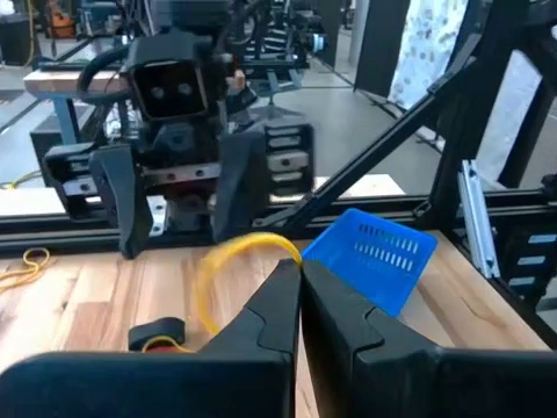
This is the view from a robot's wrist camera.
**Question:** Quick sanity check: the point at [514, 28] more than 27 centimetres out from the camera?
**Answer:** yes

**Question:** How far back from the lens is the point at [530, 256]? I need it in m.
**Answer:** Looks like 0.600 metres.

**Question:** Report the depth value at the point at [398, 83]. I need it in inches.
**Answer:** It's 141.6 inches away.

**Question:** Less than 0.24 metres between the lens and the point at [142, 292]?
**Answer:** no

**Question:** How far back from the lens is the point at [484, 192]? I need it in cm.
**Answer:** That's 61.9 centimetres.

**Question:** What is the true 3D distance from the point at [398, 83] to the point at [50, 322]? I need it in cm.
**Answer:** Approximately 373.4 centimetres.

